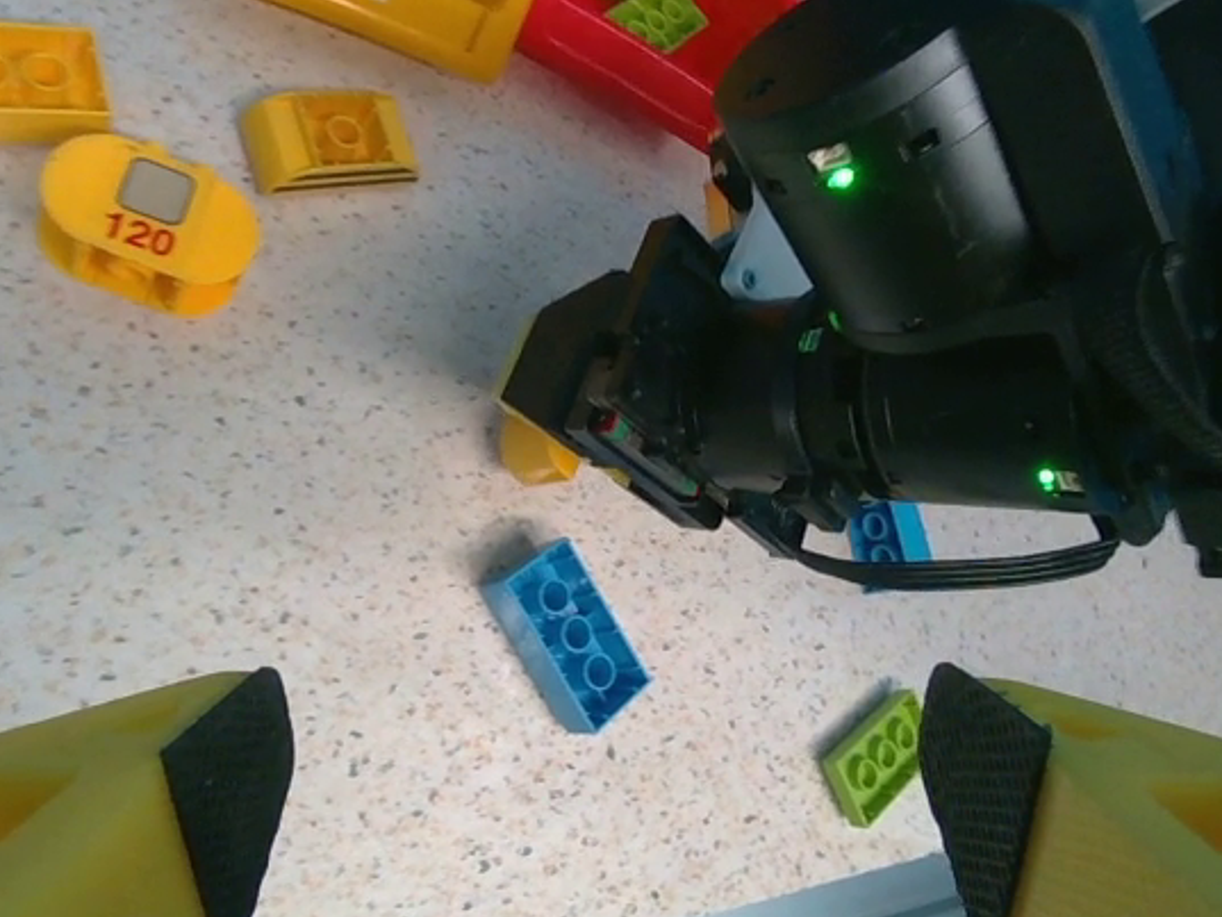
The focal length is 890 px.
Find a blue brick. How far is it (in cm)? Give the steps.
Location: (574, 647)
Edges: (524, 564), (613, 715)
Size in the image = sqrt((613 - 524)^2 + (715 - 564)^2) = 175 px
Actual size: about 6.3 cm
Distance = focal length * actual size / size in the image = 890 * 6.3 / 175 = 32.0 cm
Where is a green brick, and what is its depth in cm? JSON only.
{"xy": [872, 765], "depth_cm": 39.3}
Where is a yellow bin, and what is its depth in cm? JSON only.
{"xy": [451, 3], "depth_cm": 34.5}
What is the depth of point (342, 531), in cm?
30.7
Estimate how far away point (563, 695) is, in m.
0.315
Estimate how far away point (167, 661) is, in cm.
26.6
